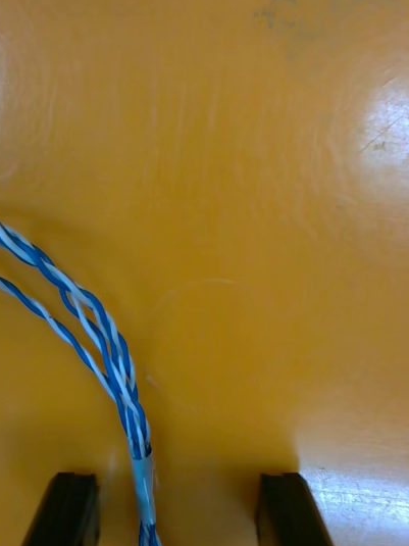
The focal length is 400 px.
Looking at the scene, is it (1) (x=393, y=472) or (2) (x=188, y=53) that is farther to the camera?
(1) (x=393, y=472)

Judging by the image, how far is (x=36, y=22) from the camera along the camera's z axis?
2.96 inches

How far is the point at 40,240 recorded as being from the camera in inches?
3.32

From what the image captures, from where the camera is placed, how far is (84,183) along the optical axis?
8.2cm

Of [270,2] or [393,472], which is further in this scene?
[393,472]

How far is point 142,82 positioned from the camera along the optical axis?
0.078m

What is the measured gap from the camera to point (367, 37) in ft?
0.258

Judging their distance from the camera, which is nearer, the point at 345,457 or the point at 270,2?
the point at 270,2

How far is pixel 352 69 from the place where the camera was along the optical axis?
0.262ft

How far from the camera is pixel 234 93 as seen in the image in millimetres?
80

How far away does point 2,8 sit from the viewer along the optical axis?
2.92 inches

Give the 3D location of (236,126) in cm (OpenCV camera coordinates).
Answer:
(0.6, -2.9, 8.1)

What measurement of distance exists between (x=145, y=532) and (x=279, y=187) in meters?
0.092

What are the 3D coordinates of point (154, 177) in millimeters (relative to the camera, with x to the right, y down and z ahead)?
(-10, -20, 83)

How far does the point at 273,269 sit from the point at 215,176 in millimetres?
23

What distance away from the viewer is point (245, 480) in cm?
10.1

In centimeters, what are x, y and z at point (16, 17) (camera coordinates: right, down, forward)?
(-3.5, -4.8, 7.5)

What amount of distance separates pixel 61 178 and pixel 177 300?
0.035 m

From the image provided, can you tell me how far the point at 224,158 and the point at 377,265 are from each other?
0.132 feet

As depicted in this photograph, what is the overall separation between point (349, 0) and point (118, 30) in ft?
0.141
